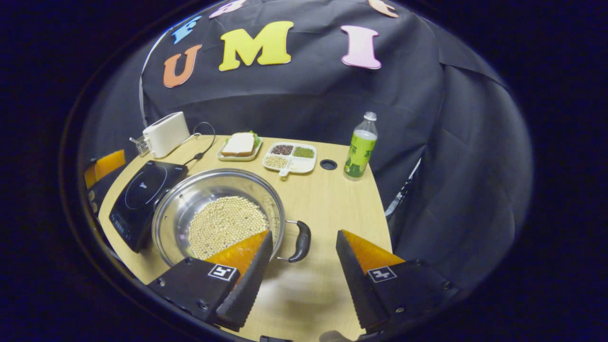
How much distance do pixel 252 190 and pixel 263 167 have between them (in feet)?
0.563

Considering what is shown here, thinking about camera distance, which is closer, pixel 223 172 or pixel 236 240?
pixel 236 240

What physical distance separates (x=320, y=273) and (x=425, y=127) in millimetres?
856

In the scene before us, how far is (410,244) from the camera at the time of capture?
2.042 feet

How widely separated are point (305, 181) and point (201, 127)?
0.686m

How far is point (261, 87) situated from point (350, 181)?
0.586m

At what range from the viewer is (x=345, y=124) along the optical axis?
2.180ft

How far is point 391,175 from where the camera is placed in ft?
2.720

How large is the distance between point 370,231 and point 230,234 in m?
0.297

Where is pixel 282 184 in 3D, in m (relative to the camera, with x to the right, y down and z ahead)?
(-0.061, 0.031, 0.412)

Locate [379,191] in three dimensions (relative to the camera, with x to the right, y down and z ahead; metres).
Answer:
(0.496, 0.128, 0.933)

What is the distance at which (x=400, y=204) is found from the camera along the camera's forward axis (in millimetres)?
882

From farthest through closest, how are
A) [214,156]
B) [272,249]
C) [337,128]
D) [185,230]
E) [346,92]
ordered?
[337,128] > [346,92] > [214,156] > [185,230] > [272,249]

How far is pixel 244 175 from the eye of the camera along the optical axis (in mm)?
308

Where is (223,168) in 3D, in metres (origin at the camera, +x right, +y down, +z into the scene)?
(-0.189, -0.014, 0.313)

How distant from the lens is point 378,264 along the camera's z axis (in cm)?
7.7

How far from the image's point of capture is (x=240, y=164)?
0.471 m

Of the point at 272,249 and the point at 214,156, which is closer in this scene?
the point at 272,249

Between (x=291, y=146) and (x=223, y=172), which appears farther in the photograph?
(x=291, y=146)

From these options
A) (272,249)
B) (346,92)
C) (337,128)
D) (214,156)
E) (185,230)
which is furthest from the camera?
(337,128)

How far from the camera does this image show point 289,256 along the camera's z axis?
9.86 inches

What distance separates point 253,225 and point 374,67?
755 millimetres

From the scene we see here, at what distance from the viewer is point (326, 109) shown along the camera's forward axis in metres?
0.622
